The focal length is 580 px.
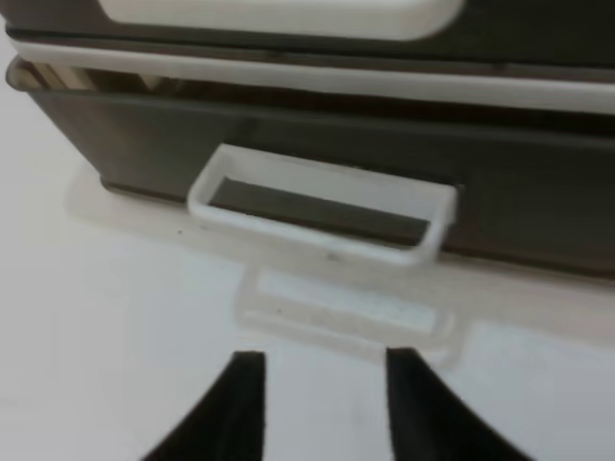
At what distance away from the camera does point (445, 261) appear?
9.82 inches

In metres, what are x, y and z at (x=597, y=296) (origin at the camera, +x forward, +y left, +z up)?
(0.226, -0.113, -0.024)

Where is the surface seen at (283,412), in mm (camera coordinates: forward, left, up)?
(231, 9, -71)

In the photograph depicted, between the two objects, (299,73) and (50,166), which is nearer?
(299,73)

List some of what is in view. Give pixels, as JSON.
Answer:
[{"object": "handle", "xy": [322, 206]}]

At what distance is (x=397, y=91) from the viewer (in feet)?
0.610

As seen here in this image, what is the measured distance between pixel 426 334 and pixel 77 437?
15.1cm

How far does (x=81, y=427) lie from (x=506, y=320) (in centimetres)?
18.1

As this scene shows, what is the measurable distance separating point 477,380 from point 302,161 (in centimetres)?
10.5

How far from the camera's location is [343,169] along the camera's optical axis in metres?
0.213

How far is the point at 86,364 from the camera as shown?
264 millimetres

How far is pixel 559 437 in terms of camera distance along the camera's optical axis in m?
0.202

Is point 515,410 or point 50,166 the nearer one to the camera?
point 515,410

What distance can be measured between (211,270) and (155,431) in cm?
7.6

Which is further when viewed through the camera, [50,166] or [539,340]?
[50,166]

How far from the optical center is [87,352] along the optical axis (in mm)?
267

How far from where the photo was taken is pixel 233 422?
8.9cm

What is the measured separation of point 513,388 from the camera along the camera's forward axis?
0.215 metres
